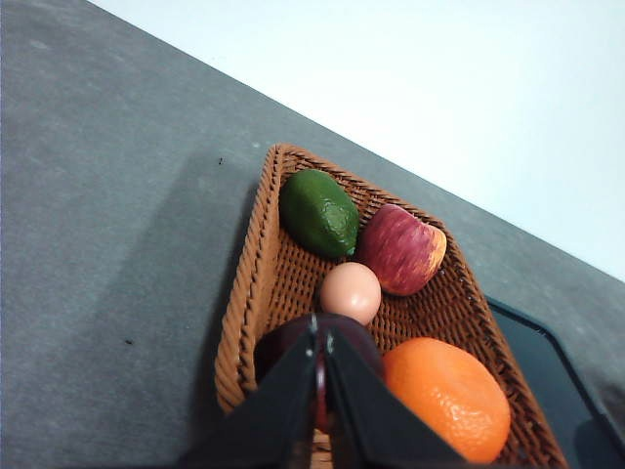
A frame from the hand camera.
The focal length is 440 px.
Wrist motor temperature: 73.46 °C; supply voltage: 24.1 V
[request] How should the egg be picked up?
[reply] Gently, with a light grip.
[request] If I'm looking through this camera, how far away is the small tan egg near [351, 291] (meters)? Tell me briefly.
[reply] 0.298 m from the camera.
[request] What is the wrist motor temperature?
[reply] The wrist motor temperature is 73.46 °C.
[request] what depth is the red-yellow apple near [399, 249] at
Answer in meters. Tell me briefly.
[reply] Somewhere near 0.351 m.
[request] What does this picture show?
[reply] A brown wicker basket on a grey surface holds a green avocado-like fruit, a red and yellow fruit, an egg, a dark round item and an orange, with a dark gripper in front.
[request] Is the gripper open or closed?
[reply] The gripper looks closed or nearly closed.
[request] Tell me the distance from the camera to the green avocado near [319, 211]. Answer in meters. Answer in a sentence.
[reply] I'd estimate 0.354 m.
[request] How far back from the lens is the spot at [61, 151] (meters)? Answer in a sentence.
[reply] The spot at [61, 151] sits about 0.337 m away.
